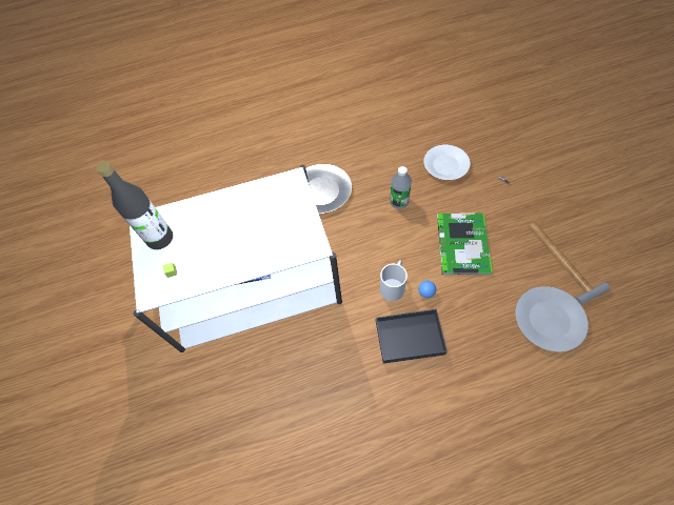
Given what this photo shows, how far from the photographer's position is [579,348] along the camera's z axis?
4.350 feet

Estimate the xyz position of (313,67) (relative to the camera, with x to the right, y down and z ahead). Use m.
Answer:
(-0.107, -0.832, 2.007)

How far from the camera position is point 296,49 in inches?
81.67

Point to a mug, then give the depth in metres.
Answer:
(393,278), 1.464 metres

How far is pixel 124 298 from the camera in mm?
1500

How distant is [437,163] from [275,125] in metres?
0.682

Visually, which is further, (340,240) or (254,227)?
(340,240)

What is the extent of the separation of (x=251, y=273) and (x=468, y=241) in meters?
0.761

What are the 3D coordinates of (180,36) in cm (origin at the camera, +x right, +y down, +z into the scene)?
(-76.4, -105.8, 217.8)

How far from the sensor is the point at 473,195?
1.617 m

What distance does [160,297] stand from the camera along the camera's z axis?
114.1cm

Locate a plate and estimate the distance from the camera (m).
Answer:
(329, 186), 1.671 m

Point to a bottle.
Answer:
(136, 209)

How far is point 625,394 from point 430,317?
573 millimetres

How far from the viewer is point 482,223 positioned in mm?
1542

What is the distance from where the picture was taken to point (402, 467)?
1201mm

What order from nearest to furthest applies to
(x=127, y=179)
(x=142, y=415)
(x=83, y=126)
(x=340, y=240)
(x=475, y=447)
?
(x=475, y=447), (x=142, y=415), (x=340, y=240), (x=127, y=179), (x=83, y=126)

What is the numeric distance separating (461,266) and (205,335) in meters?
0.856

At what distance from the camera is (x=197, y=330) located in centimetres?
142.2

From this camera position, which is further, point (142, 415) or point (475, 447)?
point (142, 415)
